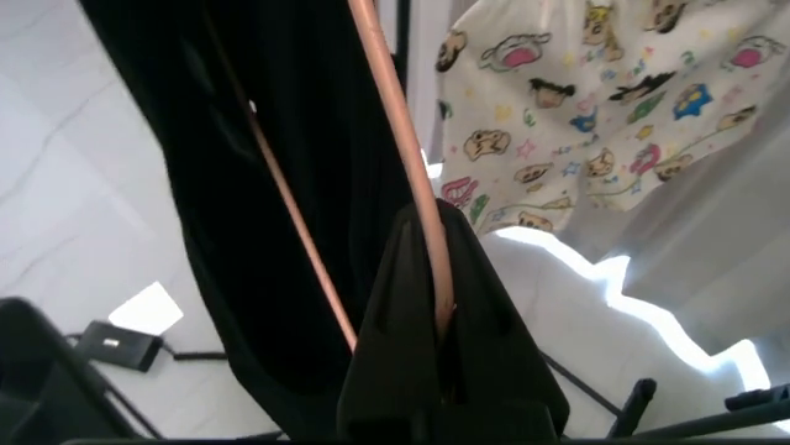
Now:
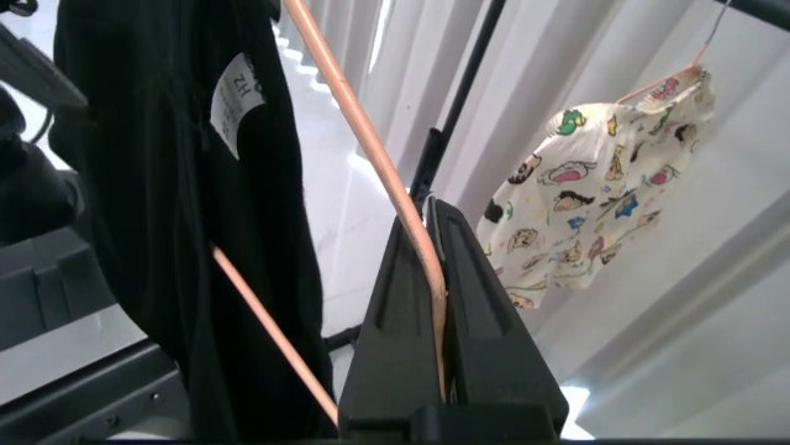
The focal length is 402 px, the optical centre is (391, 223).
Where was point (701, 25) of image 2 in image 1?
out of view
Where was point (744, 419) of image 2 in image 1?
out of view
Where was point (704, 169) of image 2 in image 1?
out of view
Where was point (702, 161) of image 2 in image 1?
out of view
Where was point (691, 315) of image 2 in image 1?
[737, 157]
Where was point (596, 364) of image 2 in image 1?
[637, 230]
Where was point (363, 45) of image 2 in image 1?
out of view
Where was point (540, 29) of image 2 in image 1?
out of view
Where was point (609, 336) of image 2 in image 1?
[645, 201]
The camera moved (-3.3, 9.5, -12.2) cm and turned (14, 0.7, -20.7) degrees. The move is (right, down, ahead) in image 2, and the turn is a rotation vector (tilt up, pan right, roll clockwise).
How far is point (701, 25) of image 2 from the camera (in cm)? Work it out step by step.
Match in image 1: out of view, so can't triangulate
Estimated depth ≈ 76.7 cm
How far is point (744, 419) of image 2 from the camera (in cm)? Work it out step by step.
Match in image 1: out of view, so can't triangulate
Estimated depth ≈ 81.5 cm
